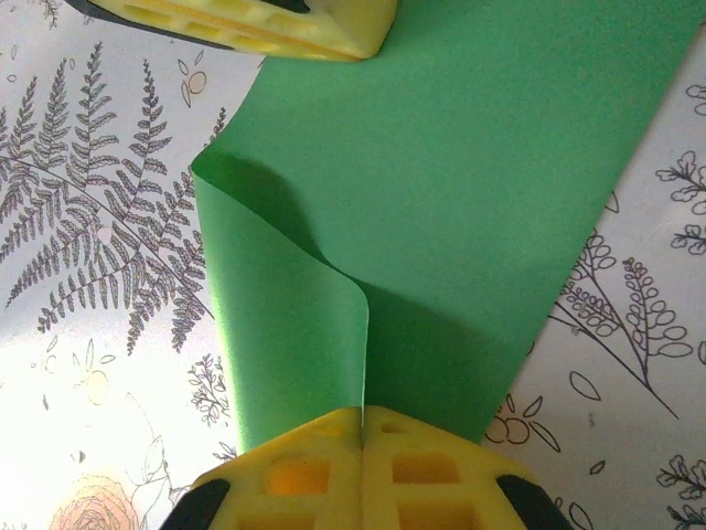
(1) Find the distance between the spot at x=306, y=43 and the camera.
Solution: 93 mm
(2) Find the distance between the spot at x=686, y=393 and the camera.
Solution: 75 mm
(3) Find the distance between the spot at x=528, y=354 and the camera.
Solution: 86 mm
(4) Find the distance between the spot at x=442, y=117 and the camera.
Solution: 99 mm
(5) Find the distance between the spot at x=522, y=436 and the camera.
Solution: 84 mm
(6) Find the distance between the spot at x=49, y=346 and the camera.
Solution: 145 mm
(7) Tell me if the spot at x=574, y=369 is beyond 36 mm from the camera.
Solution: yes
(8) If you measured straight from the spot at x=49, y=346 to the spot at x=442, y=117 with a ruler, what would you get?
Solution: 146 mm
